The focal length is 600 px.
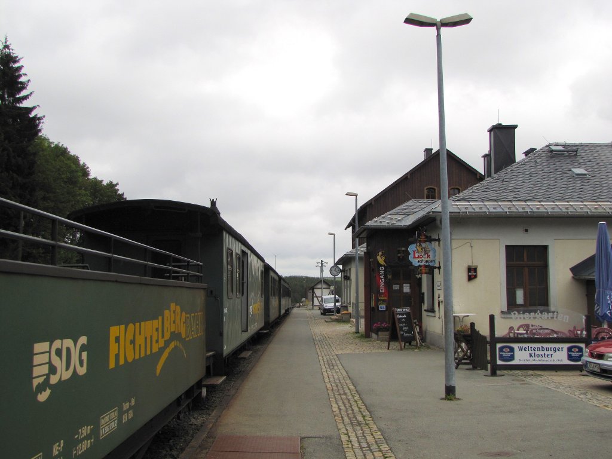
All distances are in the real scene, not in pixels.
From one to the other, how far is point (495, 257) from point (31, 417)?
15059 mm

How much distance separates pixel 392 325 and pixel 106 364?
15.5 metres

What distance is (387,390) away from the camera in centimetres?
1048

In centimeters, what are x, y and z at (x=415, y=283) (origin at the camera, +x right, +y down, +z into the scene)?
(375, 186, 2064)

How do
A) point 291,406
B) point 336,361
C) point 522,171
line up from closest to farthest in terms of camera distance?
point 291,406 → point 336,361 → point 522,171

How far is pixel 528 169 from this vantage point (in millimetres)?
19469

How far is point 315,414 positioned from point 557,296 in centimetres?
1050

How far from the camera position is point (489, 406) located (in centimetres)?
886

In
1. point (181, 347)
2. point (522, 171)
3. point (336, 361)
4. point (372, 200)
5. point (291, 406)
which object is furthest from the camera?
point (372, 200)

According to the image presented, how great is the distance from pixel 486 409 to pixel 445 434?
1.74 meters

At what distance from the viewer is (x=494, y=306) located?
53.9 feet

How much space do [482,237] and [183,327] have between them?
11626 mm

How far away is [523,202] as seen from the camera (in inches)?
667

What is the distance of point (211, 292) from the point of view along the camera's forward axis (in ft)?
32.2

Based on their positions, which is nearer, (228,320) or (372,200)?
(228,320)

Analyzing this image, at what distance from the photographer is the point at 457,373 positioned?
1222 centimetres

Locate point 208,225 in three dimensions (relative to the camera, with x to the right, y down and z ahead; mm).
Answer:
(-1562, -72, 9586)

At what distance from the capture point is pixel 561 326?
16391 mm

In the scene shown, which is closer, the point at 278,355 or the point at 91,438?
the point at 91,438

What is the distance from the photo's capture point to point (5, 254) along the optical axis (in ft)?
10.7

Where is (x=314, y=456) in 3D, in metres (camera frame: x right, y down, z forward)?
(0.09, 2.40, 6.34)

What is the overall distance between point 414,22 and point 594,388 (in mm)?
6870

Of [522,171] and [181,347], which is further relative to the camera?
[522,171]
